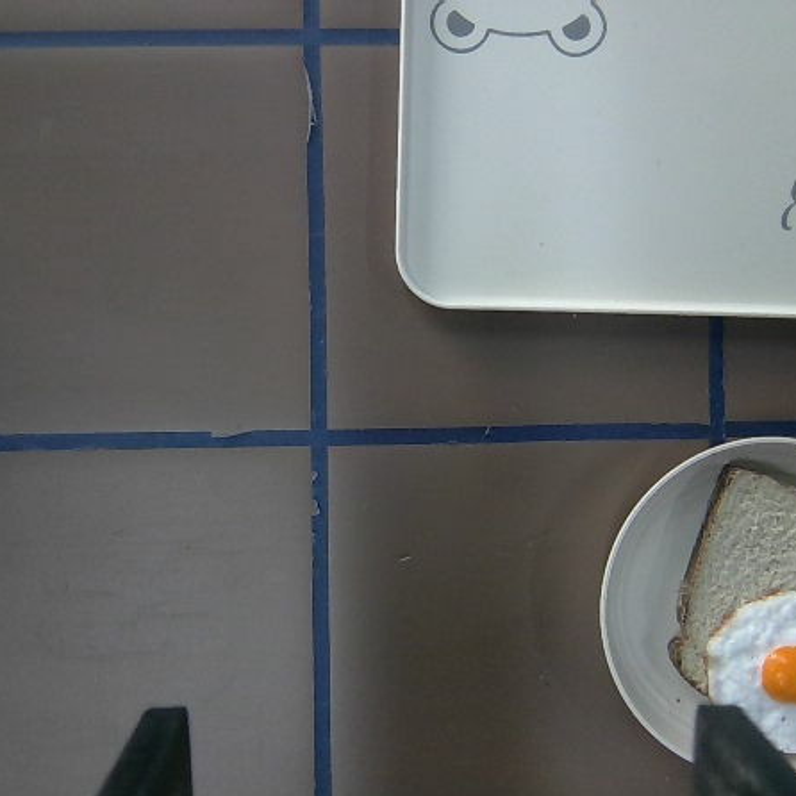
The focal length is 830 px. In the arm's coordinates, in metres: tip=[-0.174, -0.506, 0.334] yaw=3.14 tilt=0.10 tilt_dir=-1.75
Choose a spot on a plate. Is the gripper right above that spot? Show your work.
Plate: pixel (648, 557)
Going straight down, the gripper lands at: (382, 520)
Offset right in the picture: about 0.159 m
Offset up in the picture: about -0.024 m
Picture right, in the arm's axes = (cos(yaw), sin(yaw)) = (cos(3.14), sin(3.14)) = (-1.000, 0.002)
Picture up, in the arm's axes = (-sin(yaw), cos(yaw)) = (-0.002, -1.000)
Move = offset right * picture right + offset up * picture up = 0.159 * (-1.000, 0.002) + (-0.024) * (-0.002, -1.000) = (-0.159, 0.024) m
New position = tip + move = (-0.174, -0.506) + (-0.159, 0.024) = (-0.333, -0.482) m
Distance to move = sqrt((-0.159)^2 + 0.024^2) = 0.161 m
Lined up (within 0.02 m)? 0.161 >= 0.02, so no
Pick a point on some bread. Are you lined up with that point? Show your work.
Bread: pixel (771, 536)
Going straight down, the gripper lands at: (382, 520)
Offset right in the picture: about 0.225 m
Offset up in the picture: about -0.010 m
Picture right, in the arm's axes = (cos(yaw), sin(yaw)) = (cos(3.14), sin(3.14)) = (-1.000, 0.002)
Picture up, in the arm's axes = (-sin(yaw), cos(yaw)) = (-0.002, -1.000)
Move = offset right * picture right + offset up * picture up = 0.225 * (-1.000, 0.002) + (-0.010) * (-0.002, -1.000) = (-0.225, 0.010) m
New position = tip + move = (-0.174, -0.506) + (-0.225, 0.010) = (-0.399, -0.496) m
Distance to move = sqrt((-0.225)^2 + 0.010^2) = 0.225 m
Lined up (within 0.02 m)? 0.225 >= 0.02, so no
